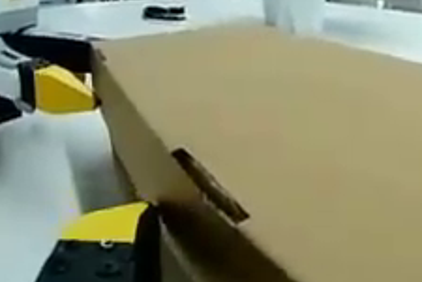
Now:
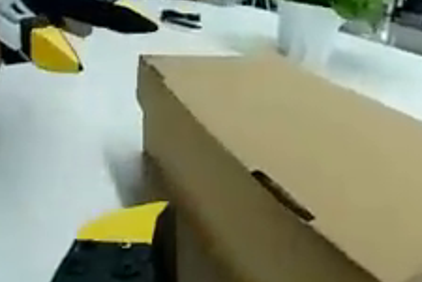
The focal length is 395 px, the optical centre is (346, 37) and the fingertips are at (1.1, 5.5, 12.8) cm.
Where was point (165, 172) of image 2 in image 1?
[135, 172]
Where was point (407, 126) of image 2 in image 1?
out of view
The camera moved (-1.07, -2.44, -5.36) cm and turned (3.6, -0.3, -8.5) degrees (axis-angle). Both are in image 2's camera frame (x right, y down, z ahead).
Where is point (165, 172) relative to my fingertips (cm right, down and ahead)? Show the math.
Match in image 1: (135, 172)
Lens distortion: too large to triangulate
Depth ≈ 26.4 cm
Right of the camera ≈ -13.7 cm
Down from the camera ≈ 10.2 cm
From the fingertips = (right, down, depth) − fingertips = (-13.7, 10.2, 26.4) − (1.1, 5.5, 12.8) = (-14.8, 4.7, 13.6) cm
Between the fingers? no
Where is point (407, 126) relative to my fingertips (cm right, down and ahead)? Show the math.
Match in image 1: out of view, so can't triangulate
Depth ≈ 25.9 cm
Right of the camera ≈ 4.1 cm
Down from the camera ≈ 6.0 cm
From the fingertips = (right, down, depth) − fingertips = (4.1, 6.0, 25.9) − (1.1, 5.5, 12.8) = (3.0, 0.5, 13.1) cm
Between the fingers? no
